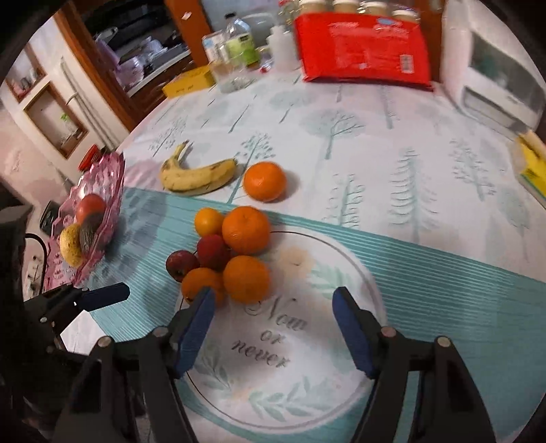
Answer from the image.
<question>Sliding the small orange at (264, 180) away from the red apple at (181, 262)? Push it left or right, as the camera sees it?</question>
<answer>right</answer>
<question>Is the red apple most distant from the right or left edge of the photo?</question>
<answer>right</answer>
